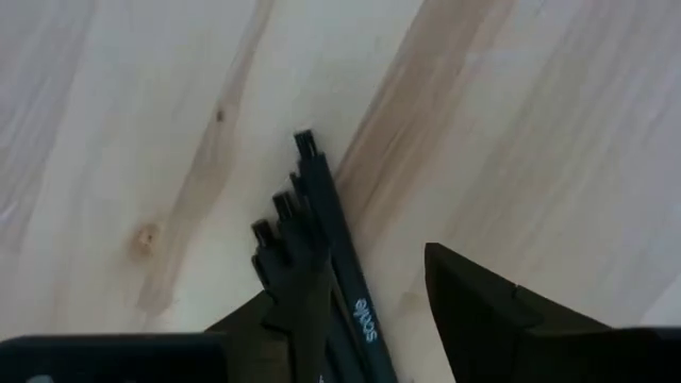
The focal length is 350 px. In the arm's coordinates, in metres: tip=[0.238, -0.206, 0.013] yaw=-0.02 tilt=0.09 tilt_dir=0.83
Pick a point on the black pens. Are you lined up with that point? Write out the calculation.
Black pens: at (334, 229)
Spot straight below the gripper: (366, 228)
Error right in the image ≈ -0.012 m
Error up in the image ≈ 0.003 m
Image right, in the arm's axes = (cos(yaw), sin(yaw)) = (cos(-0.02), sin(-0.02)) = (1.000, -0.020)
Image up, in the arm's axes = (-sin(yaw), cos(yaw)) = (0.020, 1.000)
Move = error right × image right + error up × image up = -0.012 × (1.000, -0.020) + 0.003 × (0.020, 1.000) = (-0.012, 0.003) m
New position = tip + move = (0.238, -0.206) + (-0.012, 0.003) = (0.226, -0.203) m
Distance to move = √((-0.012)² + 0.003²) = 0.012 m
Lined up (within 0.02 m)? 0.012 < 0.02, so yes
